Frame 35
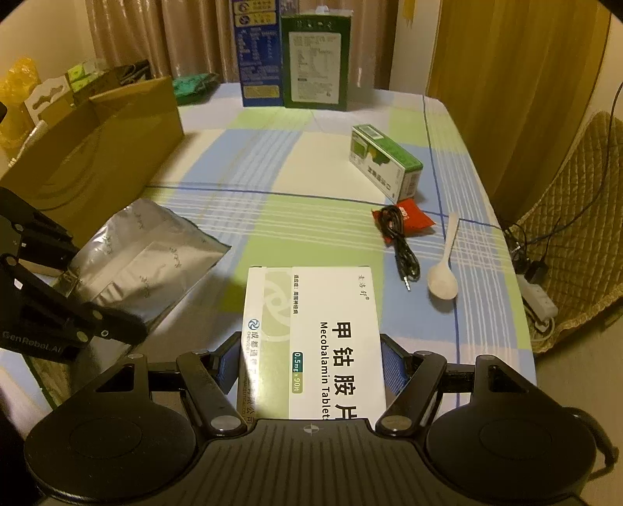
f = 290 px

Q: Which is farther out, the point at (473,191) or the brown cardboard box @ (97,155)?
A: the point at (473,191)
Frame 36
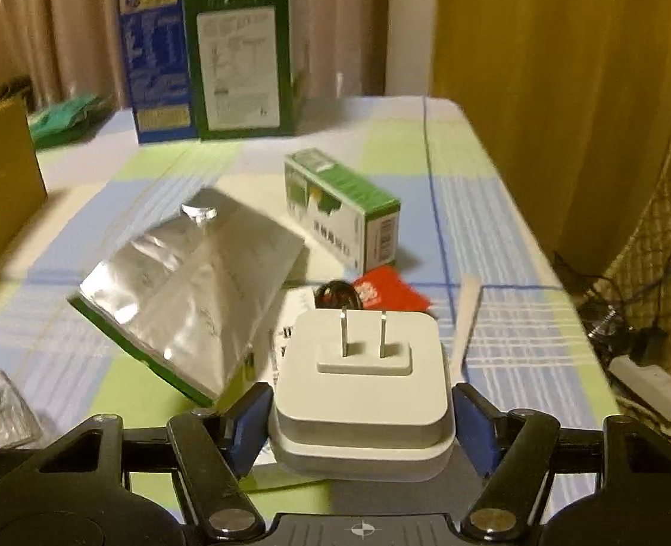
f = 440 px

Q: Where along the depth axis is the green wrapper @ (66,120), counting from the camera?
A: approximately 56.2 centimeters
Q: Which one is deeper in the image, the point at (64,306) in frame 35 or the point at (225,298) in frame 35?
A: the point at (225,298) in frame 35
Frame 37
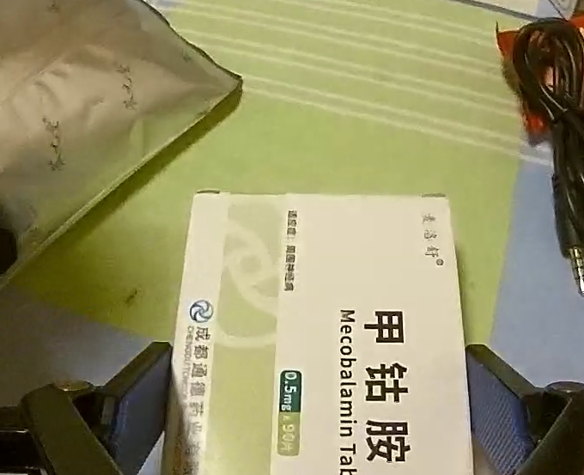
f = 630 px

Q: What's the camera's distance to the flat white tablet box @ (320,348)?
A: approximately 13.4 centimeters
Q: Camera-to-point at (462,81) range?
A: approximately 23.2 centimeters
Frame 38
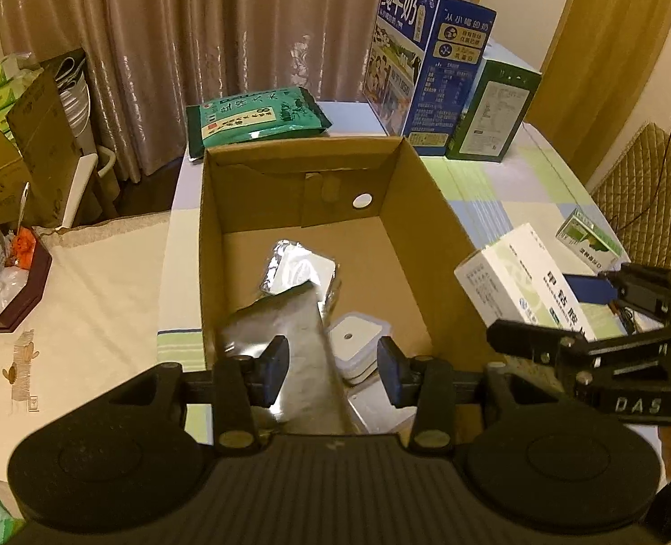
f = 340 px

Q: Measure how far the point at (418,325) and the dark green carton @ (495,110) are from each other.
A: approximately 38.2 centimeters
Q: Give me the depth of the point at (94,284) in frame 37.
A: approximately 19.4 centimeters
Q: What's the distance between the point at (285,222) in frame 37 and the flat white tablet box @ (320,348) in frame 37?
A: approximately 3.1 centimeters
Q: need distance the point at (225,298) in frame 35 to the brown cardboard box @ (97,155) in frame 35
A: approximately 24.3 centimeters
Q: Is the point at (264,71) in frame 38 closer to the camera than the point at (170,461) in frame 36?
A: no
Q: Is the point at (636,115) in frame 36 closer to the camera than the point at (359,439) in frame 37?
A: no
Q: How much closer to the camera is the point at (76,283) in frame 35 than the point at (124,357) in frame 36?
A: 12.4 centimeters
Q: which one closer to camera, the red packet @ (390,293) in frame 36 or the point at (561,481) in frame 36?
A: the point at (561,481) in frame 36
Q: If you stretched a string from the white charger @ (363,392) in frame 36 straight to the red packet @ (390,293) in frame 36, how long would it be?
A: approximately 16.7 centimeters
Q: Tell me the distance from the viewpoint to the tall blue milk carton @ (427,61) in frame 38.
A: approximately 38.5 centimeters
